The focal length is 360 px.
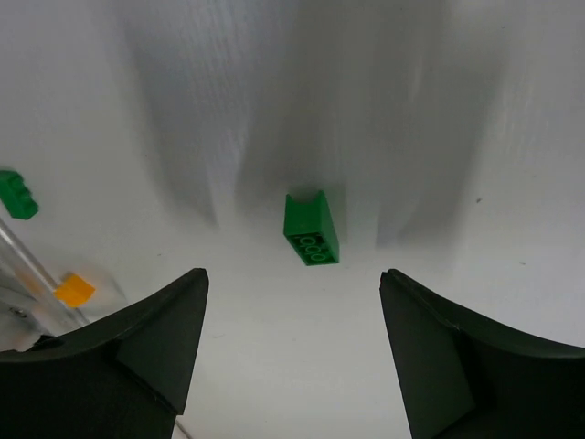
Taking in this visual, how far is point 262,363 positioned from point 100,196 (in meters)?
0.15

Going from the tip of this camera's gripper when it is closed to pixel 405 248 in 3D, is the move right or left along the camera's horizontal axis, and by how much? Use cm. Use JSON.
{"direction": "right", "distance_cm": 5.0}

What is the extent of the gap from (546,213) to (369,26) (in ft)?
0.32

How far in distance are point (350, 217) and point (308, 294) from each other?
0.185 ft

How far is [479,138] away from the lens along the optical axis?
4.84 inches

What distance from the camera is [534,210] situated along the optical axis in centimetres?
13.7

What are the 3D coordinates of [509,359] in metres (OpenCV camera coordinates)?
(0.036, 0.023, 0.061)

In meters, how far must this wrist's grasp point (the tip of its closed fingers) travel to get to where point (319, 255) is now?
0.02

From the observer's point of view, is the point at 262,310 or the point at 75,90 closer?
the point at 75,90

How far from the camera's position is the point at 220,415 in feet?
1.03

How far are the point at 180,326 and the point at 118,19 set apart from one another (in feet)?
0.34

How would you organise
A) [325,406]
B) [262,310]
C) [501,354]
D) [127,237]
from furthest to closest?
[325,406] → [262,310] → [127,237] → [501,354]

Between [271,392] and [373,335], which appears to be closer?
[373,335]

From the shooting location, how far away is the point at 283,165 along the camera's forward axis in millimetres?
142

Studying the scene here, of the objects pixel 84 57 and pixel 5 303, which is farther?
pixel 5 303

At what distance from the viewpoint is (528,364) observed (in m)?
0.06

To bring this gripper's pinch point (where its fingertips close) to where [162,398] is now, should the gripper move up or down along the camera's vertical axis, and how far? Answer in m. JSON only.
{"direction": "down", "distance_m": 0.027}

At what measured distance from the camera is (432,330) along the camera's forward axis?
94mm

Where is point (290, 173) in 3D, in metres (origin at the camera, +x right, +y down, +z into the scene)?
(-0.004, -0.020, 0.144)

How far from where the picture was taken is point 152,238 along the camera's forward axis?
0.596 feet

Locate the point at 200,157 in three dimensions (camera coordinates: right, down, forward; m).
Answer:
(-0.040, -0.027, 0.146)

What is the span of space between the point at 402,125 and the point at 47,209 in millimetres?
175

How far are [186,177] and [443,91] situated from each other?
105 mm

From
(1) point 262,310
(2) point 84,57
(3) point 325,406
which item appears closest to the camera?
(2) point 84,57

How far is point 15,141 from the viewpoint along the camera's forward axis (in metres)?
0.16

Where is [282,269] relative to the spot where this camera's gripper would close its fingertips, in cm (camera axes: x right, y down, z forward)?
(-0.5, 0.1, 3.2)

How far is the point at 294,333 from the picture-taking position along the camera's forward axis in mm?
215
